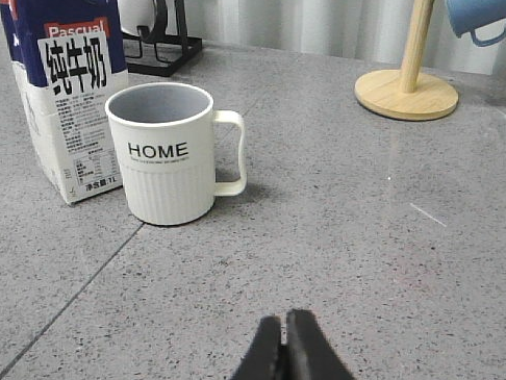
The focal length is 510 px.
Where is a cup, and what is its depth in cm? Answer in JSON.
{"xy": [169, 151], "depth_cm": 38.7}
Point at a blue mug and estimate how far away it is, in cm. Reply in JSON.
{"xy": [481, 3], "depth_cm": 53.5}
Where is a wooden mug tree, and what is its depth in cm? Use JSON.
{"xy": [408, 78], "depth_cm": 62.7}
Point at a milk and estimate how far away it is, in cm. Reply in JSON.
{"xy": [60, 82], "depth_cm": 39.3}
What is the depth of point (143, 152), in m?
0.39
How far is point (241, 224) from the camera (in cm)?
43.6
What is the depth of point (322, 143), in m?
0.56
